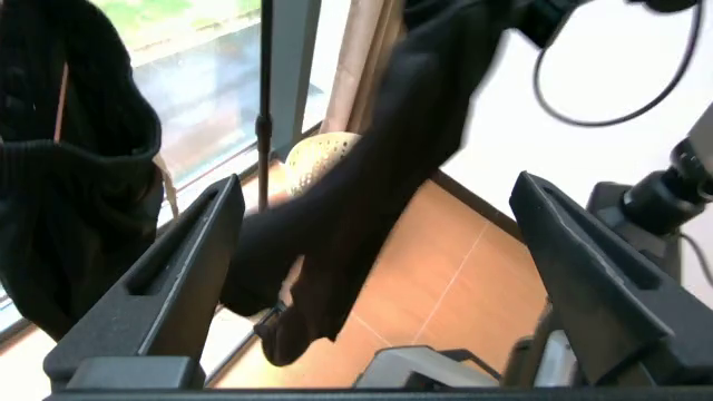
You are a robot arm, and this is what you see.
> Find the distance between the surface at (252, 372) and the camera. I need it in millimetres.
approx. 1150 mm
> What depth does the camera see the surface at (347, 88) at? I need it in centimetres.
approx. 141.3 cm
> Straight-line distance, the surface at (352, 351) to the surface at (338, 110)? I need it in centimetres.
approx. 93.8 cm
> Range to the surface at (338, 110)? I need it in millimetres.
approx. 1510 mm
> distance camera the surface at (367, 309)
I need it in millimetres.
approx. 1365 mm
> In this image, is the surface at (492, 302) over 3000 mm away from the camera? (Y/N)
N
